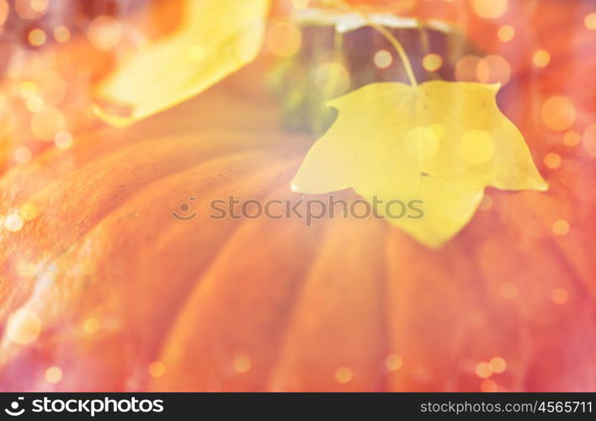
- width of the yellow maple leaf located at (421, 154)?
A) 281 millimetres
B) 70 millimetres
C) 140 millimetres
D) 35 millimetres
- B) 70 millimetres
